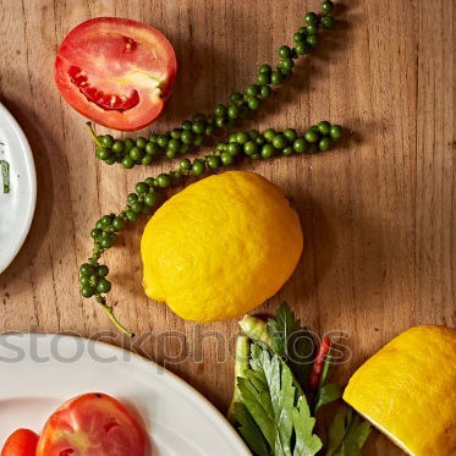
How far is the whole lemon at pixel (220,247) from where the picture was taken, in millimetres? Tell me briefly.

Estimated at 602 mm.

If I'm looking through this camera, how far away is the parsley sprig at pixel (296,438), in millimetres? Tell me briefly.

Maybe 644 mm.

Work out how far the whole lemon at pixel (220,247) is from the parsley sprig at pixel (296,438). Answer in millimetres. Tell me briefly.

They're about 107 mm apart.

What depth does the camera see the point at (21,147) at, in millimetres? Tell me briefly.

It's about 651 mm away.

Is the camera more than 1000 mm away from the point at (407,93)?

No

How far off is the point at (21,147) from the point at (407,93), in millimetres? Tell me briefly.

198 mm

